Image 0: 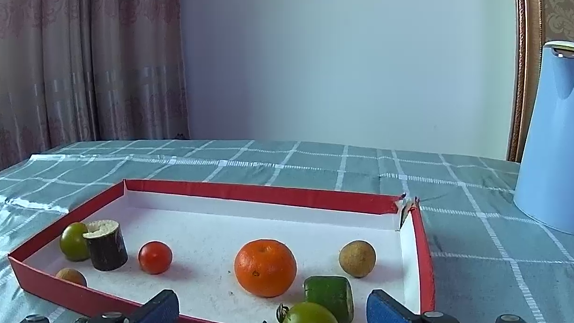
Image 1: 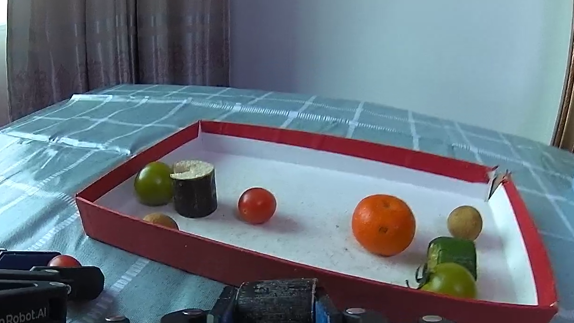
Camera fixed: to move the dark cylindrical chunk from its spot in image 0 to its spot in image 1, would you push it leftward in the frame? no
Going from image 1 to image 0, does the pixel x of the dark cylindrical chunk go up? no
